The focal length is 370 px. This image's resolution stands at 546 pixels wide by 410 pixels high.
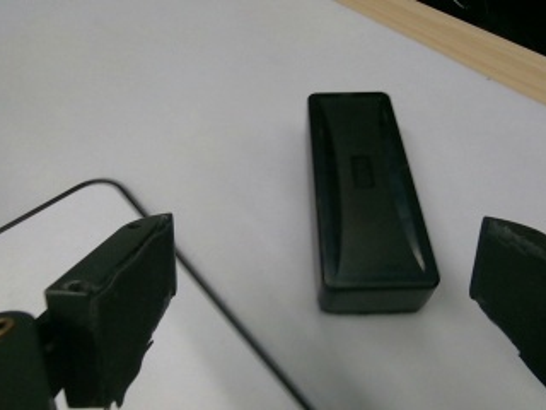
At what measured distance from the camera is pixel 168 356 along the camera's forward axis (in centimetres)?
15.8

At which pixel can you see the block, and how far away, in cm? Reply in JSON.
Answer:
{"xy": [367, 197], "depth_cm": 17.0}

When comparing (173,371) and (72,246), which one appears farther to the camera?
(72,246)

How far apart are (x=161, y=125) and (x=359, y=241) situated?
158mm

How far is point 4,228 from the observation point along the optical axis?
0.663 ft

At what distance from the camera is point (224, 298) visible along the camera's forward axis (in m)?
0.175

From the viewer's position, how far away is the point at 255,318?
6.65 inches

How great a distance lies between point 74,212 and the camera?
205mm

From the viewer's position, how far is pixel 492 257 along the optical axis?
0.266ft

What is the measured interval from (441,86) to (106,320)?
266 mm

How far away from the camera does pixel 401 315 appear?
0.547 ft

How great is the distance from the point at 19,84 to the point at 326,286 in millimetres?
278

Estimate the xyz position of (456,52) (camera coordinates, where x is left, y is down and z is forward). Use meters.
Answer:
(-0.142, -0.118, 0.280)

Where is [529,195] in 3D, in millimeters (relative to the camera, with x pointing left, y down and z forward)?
(-144, -5, 202)

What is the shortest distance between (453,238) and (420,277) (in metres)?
0.054

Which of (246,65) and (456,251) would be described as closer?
(456,251)

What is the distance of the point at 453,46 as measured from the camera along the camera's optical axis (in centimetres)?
28.4

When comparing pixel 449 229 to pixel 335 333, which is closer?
pixel 335 333
